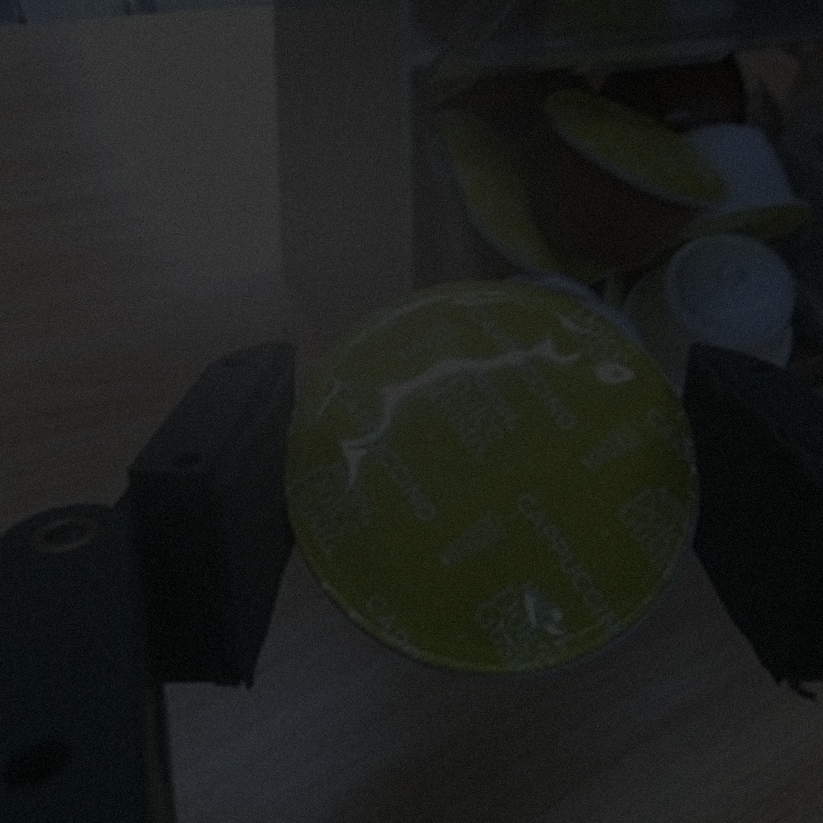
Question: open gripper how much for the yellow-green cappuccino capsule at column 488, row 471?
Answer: 49 mm

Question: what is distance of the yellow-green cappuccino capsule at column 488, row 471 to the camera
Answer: 86 mm

